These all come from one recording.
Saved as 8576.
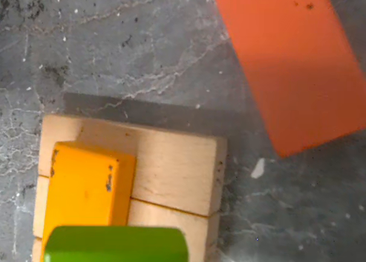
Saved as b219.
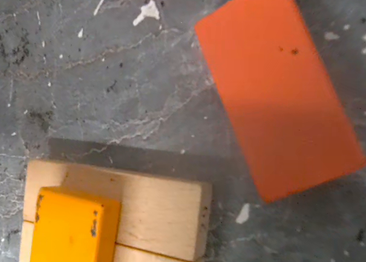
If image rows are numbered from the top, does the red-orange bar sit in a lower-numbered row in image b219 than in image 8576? no
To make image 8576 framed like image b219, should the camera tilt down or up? up
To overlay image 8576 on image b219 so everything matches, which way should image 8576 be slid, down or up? down
